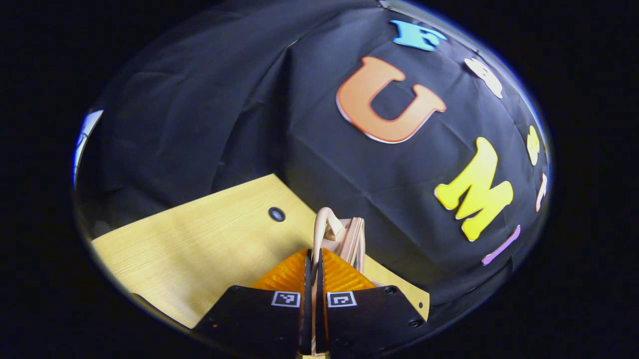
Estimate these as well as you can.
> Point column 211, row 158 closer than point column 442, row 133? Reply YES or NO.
NO.
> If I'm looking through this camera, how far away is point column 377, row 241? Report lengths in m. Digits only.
0.495
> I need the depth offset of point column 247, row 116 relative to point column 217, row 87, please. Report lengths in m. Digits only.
0.152
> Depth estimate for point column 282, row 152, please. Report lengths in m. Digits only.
0.544
